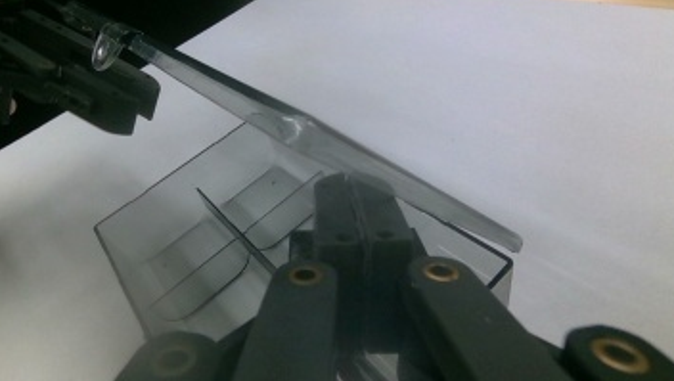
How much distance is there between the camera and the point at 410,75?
1.095 feet

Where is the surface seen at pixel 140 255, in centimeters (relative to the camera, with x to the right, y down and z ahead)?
(-12.4, 4.1, 25.7)

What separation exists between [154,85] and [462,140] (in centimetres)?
18.8

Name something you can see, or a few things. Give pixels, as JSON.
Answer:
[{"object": "lid", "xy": [288, 129]}]

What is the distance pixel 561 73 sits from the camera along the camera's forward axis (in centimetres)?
28.9

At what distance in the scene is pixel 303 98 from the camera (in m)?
0.351

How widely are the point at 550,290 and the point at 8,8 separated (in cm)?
31.6

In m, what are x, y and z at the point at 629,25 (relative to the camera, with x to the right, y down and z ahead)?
(0.207, -0.118, 0.305)

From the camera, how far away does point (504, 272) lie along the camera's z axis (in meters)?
0.152

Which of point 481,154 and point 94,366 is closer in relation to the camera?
point 94,366

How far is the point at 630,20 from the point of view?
30.9cm

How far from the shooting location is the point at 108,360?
21.9cm

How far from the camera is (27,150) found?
16.82 inches

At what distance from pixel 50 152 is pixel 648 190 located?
0.490m

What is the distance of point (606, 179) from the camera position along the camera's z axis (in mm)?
224

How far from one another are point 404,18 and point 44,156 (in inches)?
15.28

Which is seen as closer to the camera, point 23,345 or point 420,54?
point 23,345

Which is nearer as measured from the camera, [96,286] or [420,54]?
[96,286]
